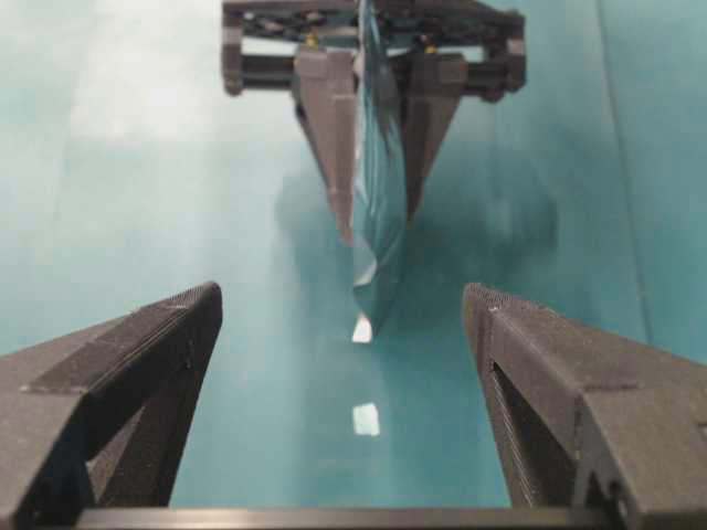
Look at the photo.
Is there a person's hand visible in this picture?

No, no hand is visible.

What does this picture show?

It shows a view past dark gripper jaws toward another dark gripper with a crinkled, shiny teal strip in front of it, above a teal surface with small white pieces on it.

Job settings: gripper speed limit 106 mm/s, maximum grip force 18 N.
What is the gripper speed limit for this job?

106 mm/s

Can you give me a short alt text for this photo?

Two robot grippers face each other over a teal surface, with a shiny teal strip hanging at the far one.

For this image, determine the depth of the white scrap at pixel <365, 420>. (in centimeters)

37.2 cm.

How far are the white scrap at pixel <365, 420> and the point at pixel <378, 188> from each other? (in centimeters)

17.1 cm.

